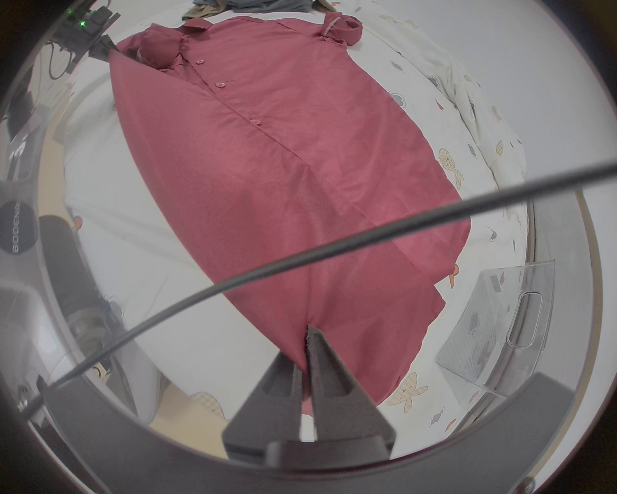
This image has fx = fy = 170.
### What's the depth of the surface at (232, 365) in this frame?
0.132 m

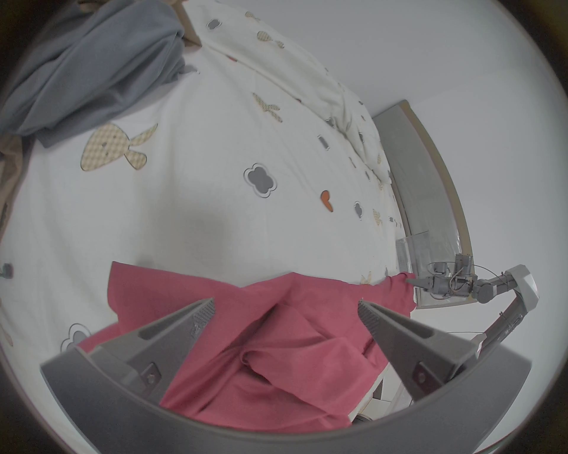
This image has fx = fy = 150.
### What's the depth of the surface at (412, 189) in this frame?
0.818 m

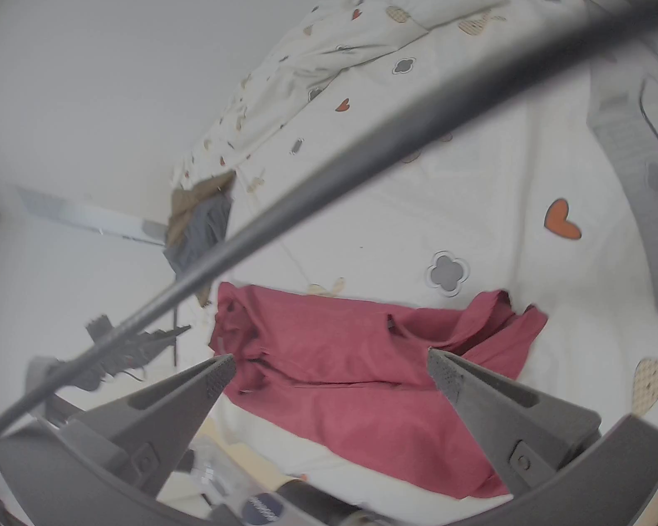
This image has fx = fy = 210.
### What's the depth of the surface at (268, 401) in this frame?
0.354 m

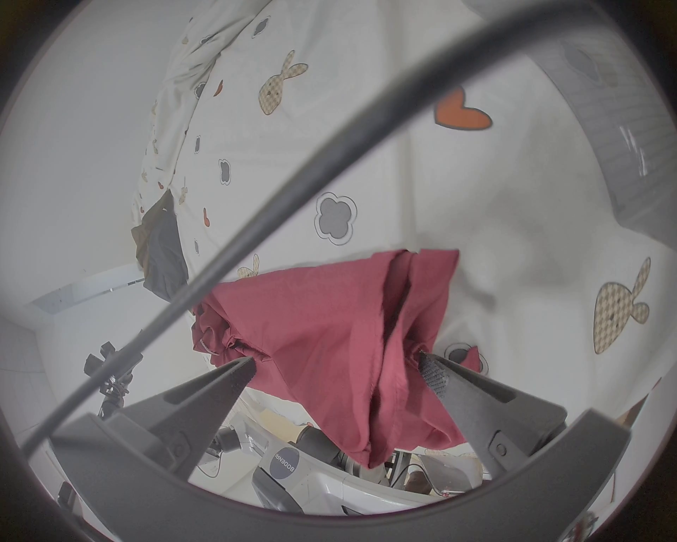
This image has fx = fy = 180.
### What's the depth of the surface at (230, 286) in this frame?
0.292 m

